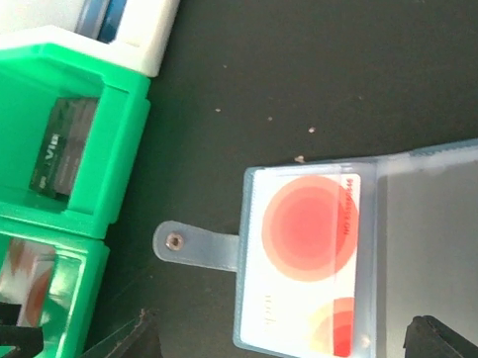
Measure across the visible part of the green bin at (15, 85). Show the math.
Real size: about 11.7 cm
Edge pixels: (22, 220), (71, 50)
Apparent size = sqrt((71 - 22)^2 + (220 - 50)^2) = 177 px
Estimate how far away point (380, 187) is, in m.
0.180
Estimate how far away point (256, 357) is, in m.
0.213
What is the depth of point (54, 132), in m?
0.365
